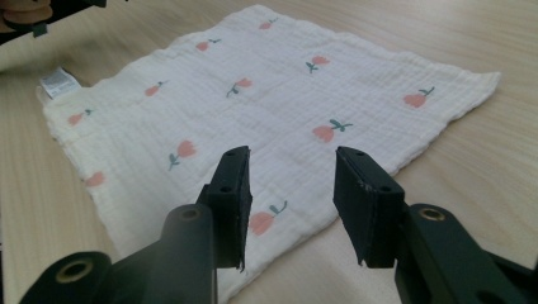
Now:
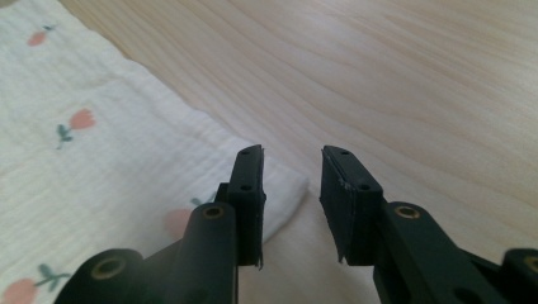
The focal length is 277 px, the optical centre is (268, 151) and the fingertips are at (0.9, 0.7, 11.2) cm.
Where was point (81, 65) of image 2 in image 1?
[305, 36]
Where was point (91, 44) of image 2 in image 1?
[310, 25]
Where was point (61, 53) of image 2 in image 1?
[289, 31]
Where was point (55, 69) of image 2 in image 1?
[286, 39]
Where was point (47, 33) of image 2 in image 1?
[272, 23]
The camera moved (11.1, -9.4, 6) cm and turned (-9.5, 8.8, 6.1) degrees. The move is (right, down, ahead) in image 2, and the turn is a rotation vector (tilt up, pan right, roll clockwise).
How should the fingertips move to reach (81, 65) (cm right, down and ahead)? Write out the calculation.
Match in image 1: (305, 36)
Lens distortion: small
Corrected for the turn = (305, 36) rotated by (9.5, -8.8, -6.1) degrees = (248, -23)
Disparity in x = 248 - 81 = 167 px
Pixels from centre = 248 - 268 = -20 px
Depth = (focal length × move right - pixels from centre × move ahead) / disparity = (277 × 11.1 - (-20) × 6) / 167 = (3074.7 - (-120)) / 167 = 3194.7 / 167 = 19.1 cm
Right of the camera = (x - centre x) × depth / focal length = (81 - 268) × 19.1 / 277 = -12.9 cm
Down from the camera = (y - centre y) × depth / focal length = (65 - 151) × 19.1 / 277 = -5.9 cm
Offset = (right, down, depth) - fingertips = (-12.9, -5.9, 19.1) - (0.9, 0.7, 11.2) = (-13.8, -6.6, 7.9) cm
Between the fingers? no
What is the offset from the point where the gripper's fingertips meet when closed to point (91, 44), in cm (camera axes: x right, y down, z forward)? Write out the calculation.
Match in image 1: (310, 25)
Lens distortion: small
Corrected for the turn = (310, 25) rotated by (9.5, -8.8, -6.1) degrees = (252, -36)
Disparity in x = 252 - 91 = 161 px
Pixels from centre = 252 - 268 = -16 px
Depth = (focal length × move right - pixels from centre × move ahead) / disparity = (277 × 11.1 - (-16) × 6) / 161 = (3074.7 - (-96)) / 161 = 3170.7 / 161 = 19.7 cm
Right of the camera = (x - centre x) × depth / focal length = (91 - 268) × 19.7 / 277 = -12.6 cm
Down from the camera = (y - centre y) × depth / focal length = (44 - 151) × 19.7 / 277 = -7.6 cm
Offset = (right, down, depth) - fingertips = (-12.6, -7.6, 19.7) - (0.9, 0.7, 11.2) = (-13.5, -8.3, 8.5) cm
Between the fingers? no
